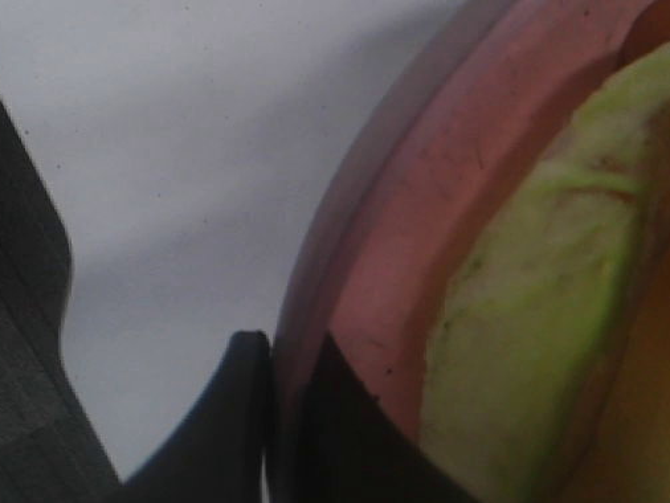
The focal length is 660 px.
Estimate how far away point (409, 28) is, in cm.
26.4
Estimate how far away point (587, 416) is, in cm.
13.5
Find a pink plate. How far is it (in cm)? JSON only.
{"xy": [384, 248], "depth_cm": 12.6}
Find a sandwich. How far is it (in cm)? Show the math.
Position in the image: (542, 313)
Edges: (486, 226), (627, 286)
Apparent size = √((627 − 486)² + (286 − 226)²) = 153 px
Physical size ≈ 3.0 cm
Distance = focal length × physical size / apparent size = 660 × 3.0 / 153 = 12.9 cm
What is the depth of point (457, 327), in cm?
13.2
